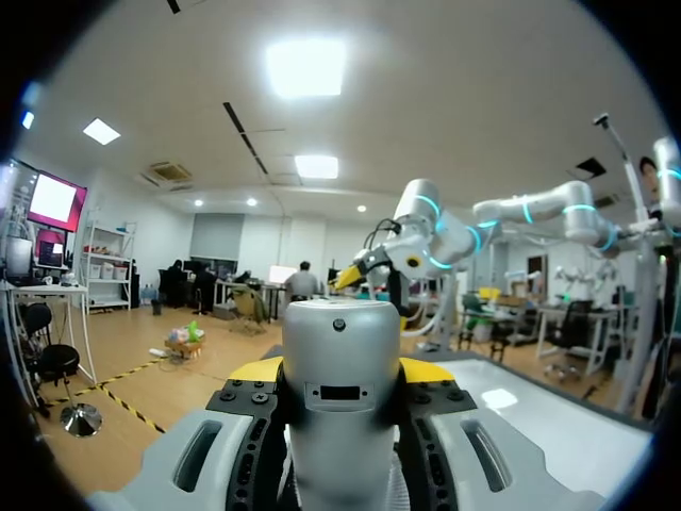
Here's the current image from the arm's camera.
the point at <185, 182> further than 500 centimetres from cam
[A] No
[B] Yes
A
